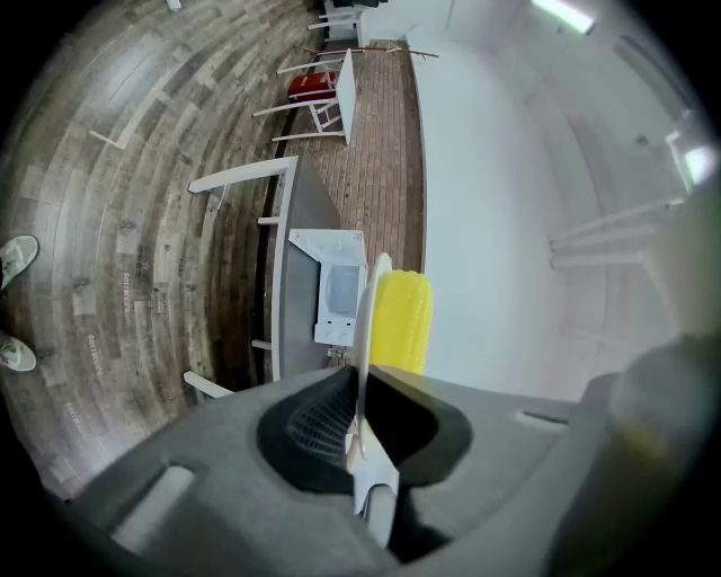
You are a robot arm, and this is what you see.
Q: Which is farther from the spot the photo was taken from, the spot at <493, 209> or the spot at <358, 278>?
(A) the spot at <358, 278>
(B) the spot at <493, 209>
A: B
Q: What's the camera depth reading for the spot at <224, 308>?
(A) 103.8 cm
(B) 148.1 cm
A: A
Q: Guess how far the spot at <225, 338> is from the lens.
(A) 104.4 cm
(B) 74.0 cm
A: A
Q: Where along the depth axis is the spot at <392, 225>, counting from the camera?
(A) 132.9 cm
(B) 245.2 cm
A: A
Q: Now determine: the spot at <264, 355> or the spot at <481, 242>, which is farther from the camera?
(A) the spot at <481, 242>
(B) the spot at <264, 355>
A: B
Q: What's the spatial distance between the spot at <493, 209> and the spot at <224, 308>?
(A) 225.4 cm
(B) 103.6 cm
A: A
